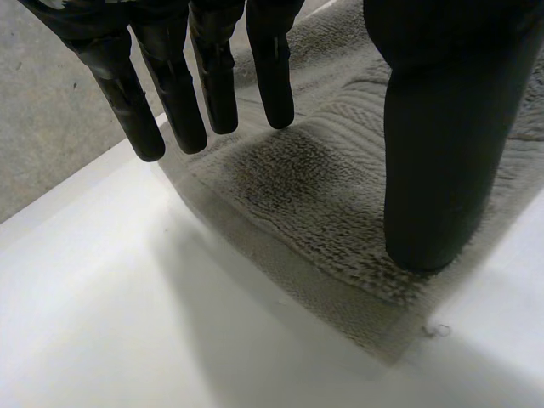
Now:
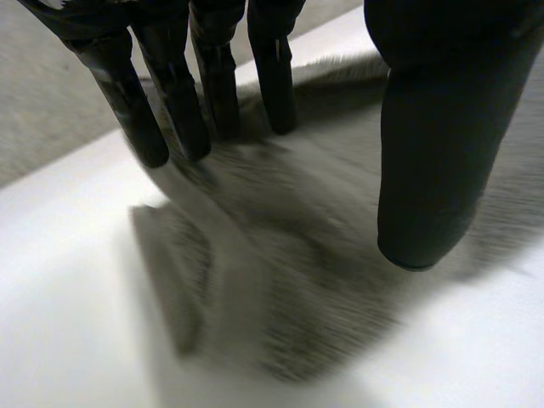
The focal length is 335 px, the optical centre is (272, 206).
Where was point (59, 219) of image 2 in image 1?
[76, 221]
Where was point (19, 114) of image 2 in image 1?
[38, 133]
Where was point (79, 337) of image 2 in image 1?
[90, 316]
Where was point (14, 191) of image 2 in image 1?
[41, 203]
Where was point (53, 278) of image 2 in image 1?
[70, 270]
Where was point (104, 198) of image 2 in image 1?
[114, 198]
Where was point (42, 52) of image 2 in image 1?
[52, 73]
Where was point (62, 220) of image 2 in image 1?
[79, 222]
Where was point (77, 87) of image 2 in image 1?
[87, 101]
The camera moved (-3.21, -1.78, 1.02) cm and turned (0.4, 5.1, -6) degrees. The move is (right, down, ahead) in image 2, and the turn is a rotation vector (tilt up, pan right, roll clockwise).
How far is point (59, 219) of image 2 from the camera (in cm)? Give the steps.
Same point in image 1: (76, 221)
Lens distortion: small
Corrected for the turn = (76, 221) rotated by (-0.4, -5.1, 6) degrees = (33, 201)
Shift in x = 33 − 59 = -26 px
Pixels from centre = 33 − 272 = -239 px
Depth = (focal length × move right − pixels from centre × move ahead) ÷ shift = (335 × (-3.21) − (-239) × 1.02) ÷ (-26) = (-1075.35 − (-243.78)) ÷ (-26) = -831.57 ÷ (-26) = 32.0 cm
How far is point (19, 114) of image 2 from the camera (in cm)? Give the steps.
Same point in image 1: (38, 133)
Lens distortion: small
Corrected for the turn = (38, 133) rotated by (-0.4, -5.1, 6) degrees = (1, 103)
Shift in x = 1 − 19 = -18 px
Pixels from centre = 1 − 272 = -271 px
Depth = (focal length × move right − pixels from centre × move ahead) ÷ shift = (335 × (-3.21) − (-271) × 1.02) ÷ (-18) = (-1075.35 − (-276.42)) ÷ (-18) = -798.93 ÷ (-18) = 44.4 cm
